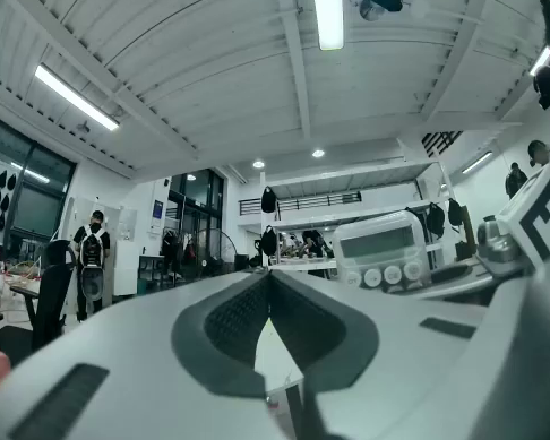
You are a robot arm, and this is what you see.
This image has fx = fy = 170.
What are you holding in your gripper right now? Your gripper isn't holding anything.
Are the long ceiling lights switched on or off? The long ceiling lights are switched on.
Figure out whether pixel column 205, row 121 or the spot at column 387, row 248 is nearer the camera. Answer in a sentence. That's the spot at column 387, row 248.
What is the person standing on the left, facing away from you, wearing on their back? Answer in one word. Backpack
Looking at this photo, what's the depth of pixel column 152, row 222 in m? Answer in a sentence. The camera is 3.66 meters from pixel column 152, row 222.
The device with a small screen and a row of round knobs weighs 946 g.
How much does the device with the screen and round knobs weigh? 946 g
